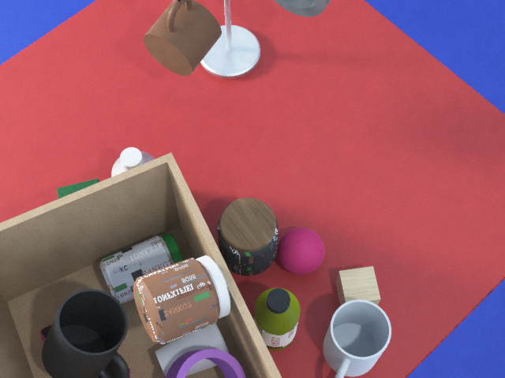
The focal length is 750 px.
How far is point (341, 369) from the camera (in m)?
0.977
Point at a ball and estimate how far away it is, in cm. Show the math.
Location: (301, 250)
Endpoints: (301, 227), (301, 274)
Size in pixels = 274 - 227 = 47 px
Actual size ~ 6.7 cm
Distance = focal length * actual size / size in pixels = 750 * 6.7 / 47 = 106.9 cm
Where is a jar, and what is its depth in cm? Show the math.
Location: (181, 298)
Endpoints: (140, 315), (225, 281)
Size in pixels = sqrt((225 - 140)**2 + (315 - 281)**2) = 92 px
Actual size ~ 11.2 cm
Distance = focal length * actual size / size in pixels = 750 * 11.2 / 92 = 91.3 cm
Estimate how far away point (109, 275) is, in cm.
105.5
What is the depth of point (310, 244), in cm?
108.1
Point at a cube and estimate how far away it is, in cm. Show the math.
Location: (357, 285)
Endpoints: (337, 290), (377, 285)
Size in pixels = sqrt((377 - 337)**2 + (290 - 285)**2) = 40 px
Actual size ~ 5.9 cm
Distance = focal length * actual size / size in pixels = 750 * 5.9 / 40 = 110.6 cm
